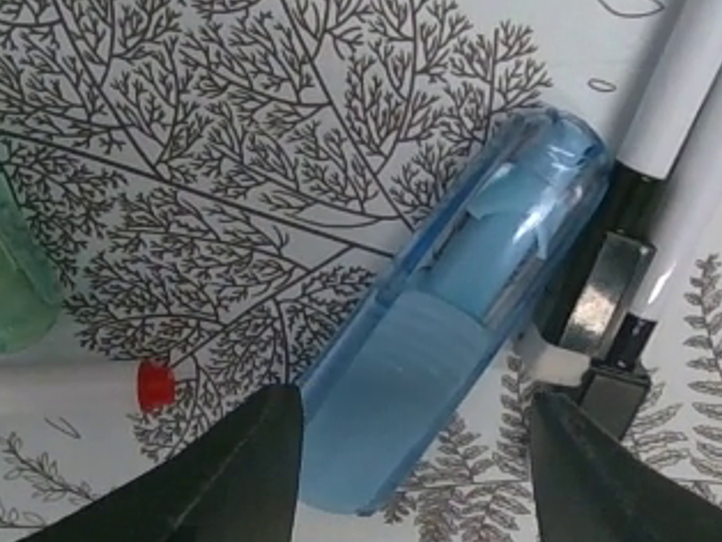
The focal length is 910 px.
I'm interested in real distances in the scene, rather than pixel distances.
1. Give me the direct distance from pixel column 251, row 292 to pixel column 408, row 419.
about 1.4 inches
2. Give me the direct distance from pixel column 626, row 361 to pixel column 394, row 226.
about 1.9 inches
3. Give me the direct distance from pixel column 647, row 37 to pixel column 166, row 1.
about 3.1 inches
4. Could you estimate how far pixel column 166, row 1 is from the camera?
about 5.7 inches
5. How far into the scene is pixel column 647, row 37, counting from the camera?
about 5.8 inches
